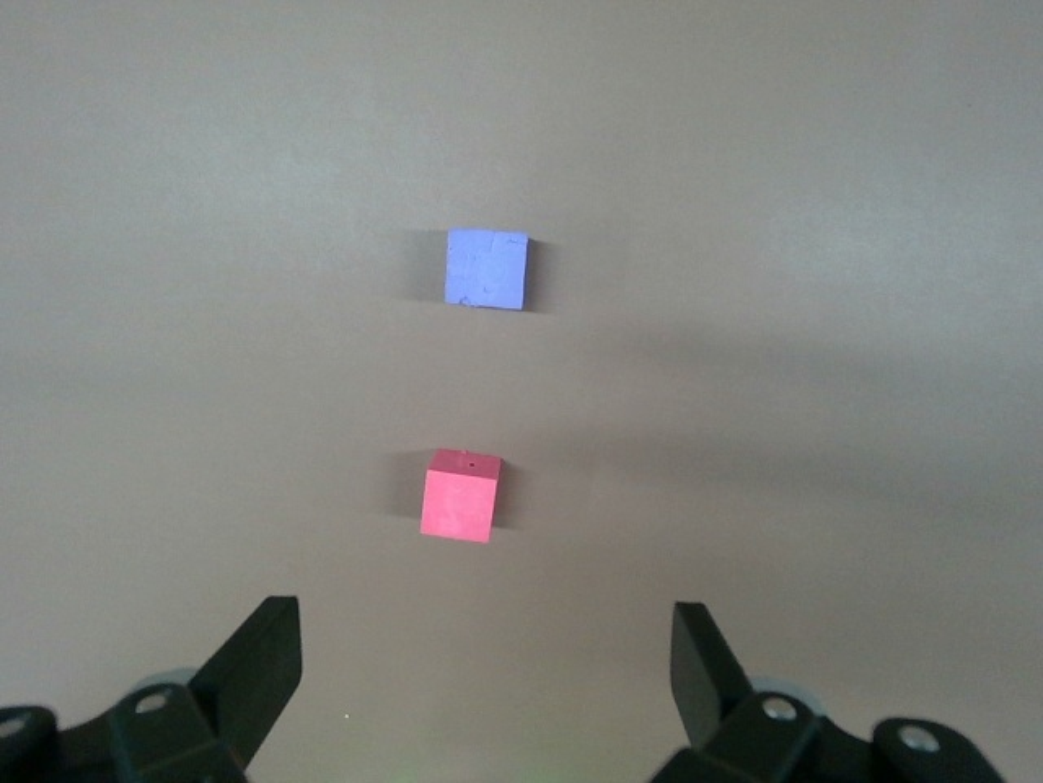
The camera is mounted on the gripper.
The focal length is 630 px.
Q1. the pinkish-red cube, width
In millimeters, please. No need to be exact.
A1. 63 mm

